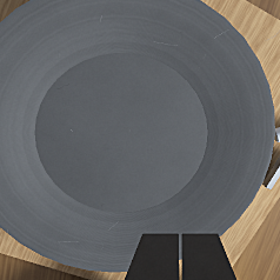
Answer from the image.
The plate at pixel <113, 121> appears at a camera distance of 29.2cm.
The estimated depth of pixel <241, 178> from the camera is 30.2cm.
As the crow flies, pixel <171, 34> to the plate at pixel <113, 121> is 7.3cm.
In this image, the depth of pixel <171, 34> is roughly 26.4cm.
The 3D distance between pixel <85, 274> and pixel <179, 23> comes to 22.1cm.
The distance from pixel <123, 259> to pixel <168, 36> is 17.5cm.
The z-distance from the camera to pixel <179, 23> is 25.8cm.
